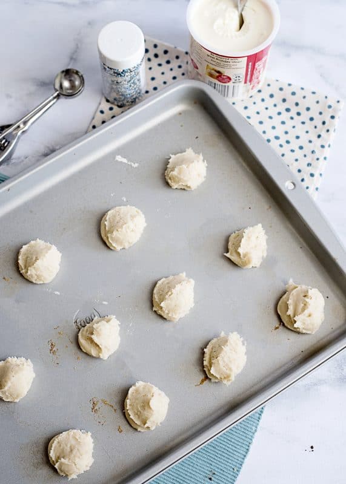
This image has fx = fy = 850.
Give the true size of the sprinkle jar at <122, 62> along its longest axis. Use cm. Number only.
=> 7.7
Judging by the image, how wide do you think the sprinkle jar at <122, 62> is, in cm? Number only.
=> 3.9
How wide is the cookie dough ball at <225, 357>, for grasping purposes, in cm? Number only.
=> 3.7
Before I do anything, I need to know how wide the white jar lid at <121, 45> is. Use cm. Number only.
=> 4.4
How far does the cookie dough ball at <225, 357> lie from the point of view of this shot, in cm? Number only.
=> 73.0
